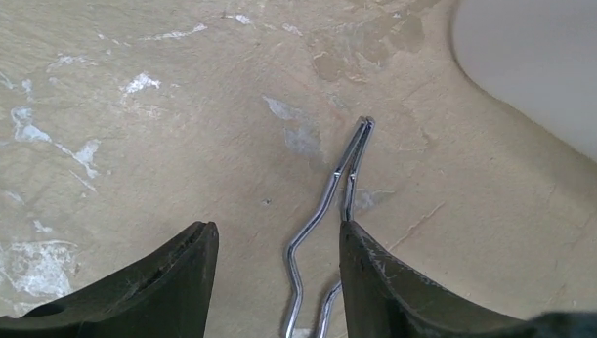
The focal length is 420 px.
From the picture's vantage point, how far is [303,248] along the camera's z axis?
0.632 ft

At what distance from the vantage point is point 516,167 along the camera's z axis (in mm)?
211

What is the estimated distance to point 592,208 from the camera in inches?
8.67

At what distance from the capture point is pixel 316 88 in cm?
19.1

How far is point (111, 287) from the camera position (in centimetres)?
8.6

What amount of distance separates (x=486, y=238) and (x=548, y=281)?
4.3cm

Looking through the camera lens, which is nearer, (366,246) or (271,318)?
(366,246)

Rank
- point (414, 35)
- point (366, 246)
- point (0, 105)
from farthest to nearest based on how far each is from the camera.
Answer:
point (414, 35) > point (0, 105) > point (366, 246)

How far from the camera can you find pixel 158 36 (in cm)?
17.8

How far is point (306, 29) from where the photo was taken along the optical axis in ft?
0.622

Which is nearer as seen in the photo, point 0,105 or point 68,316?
point 68,316

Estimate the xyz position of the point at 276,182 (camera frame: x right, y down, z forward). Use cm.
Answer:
(-1.0, 0.6, 18.9)

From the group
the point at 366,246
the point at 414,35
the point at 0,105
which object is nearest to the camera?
the point at 366,246

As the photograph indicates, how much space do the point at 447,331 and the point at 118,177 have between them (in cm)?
16.0

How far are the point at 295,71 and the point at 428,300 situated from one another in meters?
0.132

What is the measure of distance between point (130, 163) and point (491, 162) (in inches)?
6.70

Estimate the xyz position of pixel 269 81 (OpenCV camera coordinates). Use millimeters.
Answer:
(-13, -39, 187)

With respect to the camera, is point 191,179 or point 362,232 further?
point 191,179

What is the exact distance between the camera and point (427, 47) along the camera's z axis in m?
0.201

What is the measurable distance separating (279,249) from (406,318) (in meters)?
0.127

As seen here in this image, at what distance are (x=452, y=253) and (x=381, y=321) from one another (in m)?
0.143

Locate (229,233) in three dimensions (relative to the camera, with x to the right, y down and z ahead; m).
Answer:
(-0.031, 0.028, 0.186)

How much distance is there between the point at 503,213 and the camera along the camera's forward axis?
0.211 m
